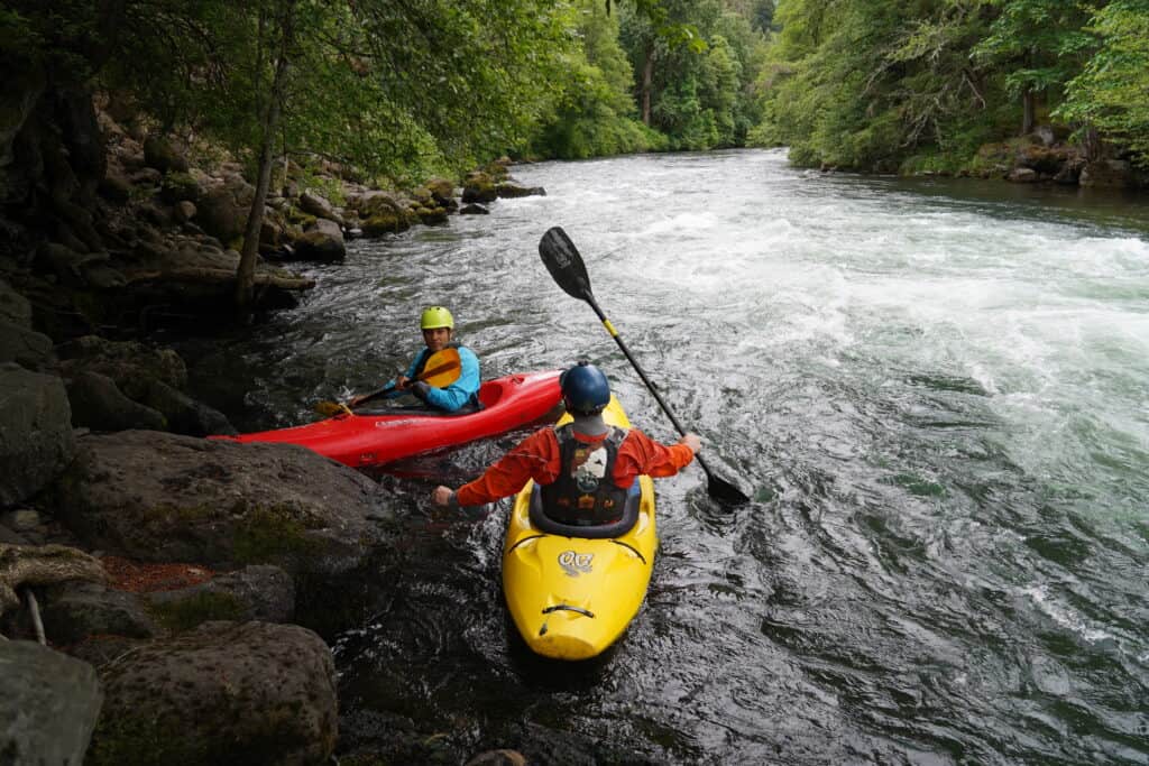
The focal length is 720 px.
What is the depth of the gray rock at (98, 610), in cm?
206.4
